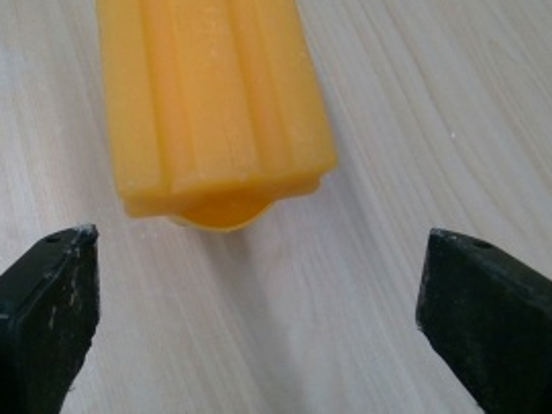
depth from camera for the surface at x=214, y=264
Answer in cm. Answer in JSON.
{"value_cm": 21.4}
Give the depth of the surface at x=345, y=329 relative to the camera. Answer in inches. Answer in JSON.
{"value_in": 8.5}
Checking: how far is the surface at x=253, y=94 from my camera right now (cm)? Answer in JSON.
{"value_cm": 14.7}
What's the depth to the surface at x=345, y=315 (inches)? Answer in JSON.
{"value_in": 8.6}
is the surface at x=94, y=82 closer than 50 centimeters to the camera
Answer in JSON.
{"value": true}
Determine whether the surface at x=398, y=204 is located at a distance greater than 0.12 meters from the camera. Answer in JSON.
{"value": true}
